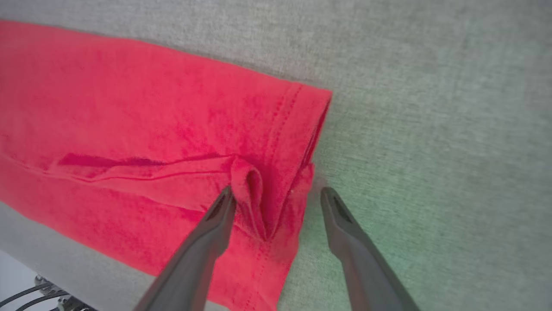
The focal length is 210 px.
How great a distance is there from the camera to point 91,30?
0.395 feet

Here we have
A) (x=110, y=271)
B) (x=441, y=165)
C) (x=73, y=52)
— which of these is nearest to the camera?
(x=441, y=165)

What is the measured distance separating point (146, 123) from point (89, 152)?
0.154ft

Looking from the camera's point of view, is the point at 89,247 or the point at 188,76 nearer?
the point at 188,76

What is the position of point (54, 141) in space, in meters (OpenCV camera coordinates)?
(-0.139, -0.009, 0.128)

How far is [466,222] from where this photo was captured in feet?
0.303

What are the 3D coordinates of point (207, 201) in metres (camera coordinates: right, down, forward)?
(-0.034, 0.024, 0.109)

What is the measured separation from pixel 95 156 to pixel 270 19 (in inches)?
4.98

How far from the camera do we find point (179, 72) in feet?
0.341

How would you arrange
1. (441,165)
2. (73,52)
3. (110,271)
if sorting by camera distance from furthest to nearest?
1. (110,271)
2. (73,52)
3. (441,165)

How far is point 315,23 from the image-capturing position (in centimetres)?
9.8

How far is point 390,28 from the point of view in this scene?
9.2cm

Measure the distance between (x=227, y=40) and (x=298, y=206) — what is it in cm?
8.9

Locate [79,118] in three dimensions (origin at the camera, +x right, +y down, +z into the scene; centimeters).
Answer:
(-11.5, -2.2, 12.2)

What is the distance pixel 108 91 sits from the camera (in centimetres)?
11.4

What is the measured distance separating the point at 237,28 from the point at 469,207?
137 mm

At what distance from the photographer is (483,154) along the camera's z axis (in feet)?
0.289

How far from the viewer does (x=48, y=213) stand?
0.142 metres

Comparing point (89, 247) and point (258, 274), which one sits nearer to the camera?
point (258, 274)

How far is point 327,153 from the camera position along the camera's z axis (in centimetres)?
10.2

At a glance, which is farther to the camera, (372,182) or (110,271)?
(110,271)

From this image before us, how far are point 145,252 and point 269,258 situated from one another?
0.078m

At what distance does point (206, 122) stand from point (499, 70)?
0.132 m
